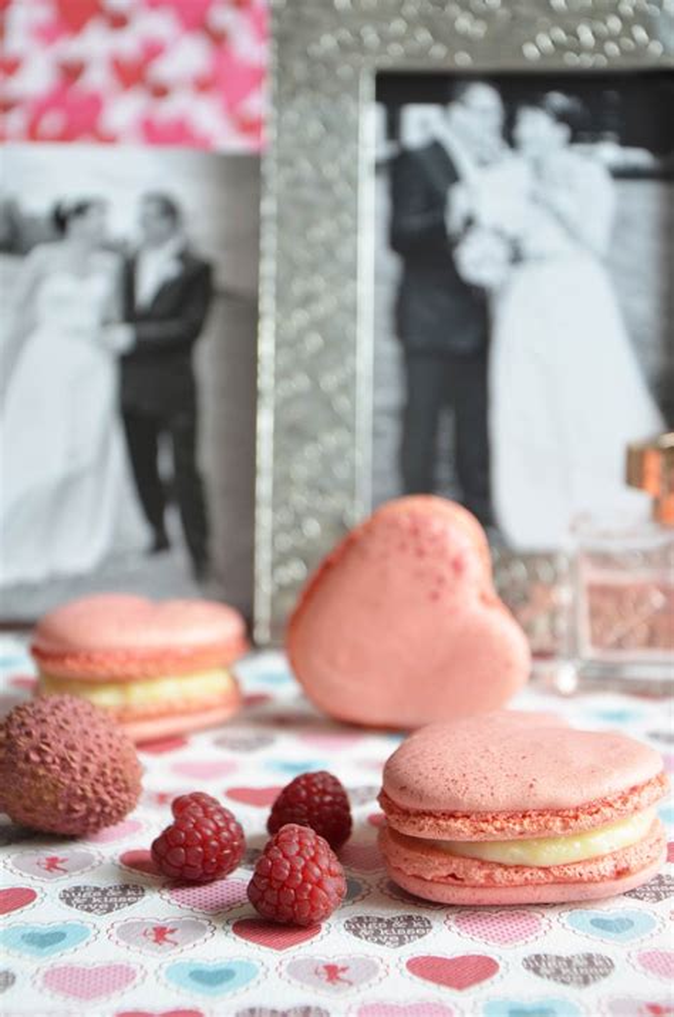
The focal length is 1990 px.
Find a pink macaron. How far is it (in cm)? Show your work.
Position in the image: (522, 811)
Endpoints: (383, 808), (653, 811)
Size in the image = √((653 - 383)² + (811 - 808)²) = 270 px
Real size ≈ 4.9 cm
Depth = focal length · real size / size in the image = 1990 · 4.9 / 270 = 36.1 cm
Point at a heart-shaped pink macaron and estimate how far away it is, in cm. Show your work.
Position in the image: (407, 622)
Endpoints: (322, 707), (487, 545)
Size in the image = √((487 - 322)² + (707 - 545)²) = 231 px
Real size ≈ 5.5 cm
Depth = focal length · real size / size in the image = 1990 · 5.5 / 231 = 47.4 cm
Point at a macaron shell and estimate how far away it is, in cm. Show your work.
Position in the image: (515, 765)
Endpoints: (384, 771), (660, 763)
Size in the image = √((660 - 384)² + (771 - 763)²) = 276 px
Real size ≈ 5.1 cm
Depth = focal length · real size / size in the image = 1990 · 5.1 / 276 = 36.8 cm
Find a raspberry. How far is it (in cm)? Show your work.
Position in the image: (297, 878)
Endpoints: (286, 923), (309, 829)
Size in the image = √((309 - 286)² + (923 - 829)²) = 97 px
Real size ≈ 1.7 cm
Depth = focal length · real size / size in the image = 1990 · 1.7 / 97 = 34.9 cm
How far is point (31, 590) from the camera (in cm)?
59.0
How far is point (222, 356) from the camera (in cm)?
58.2
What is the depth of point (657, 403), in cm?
56.8
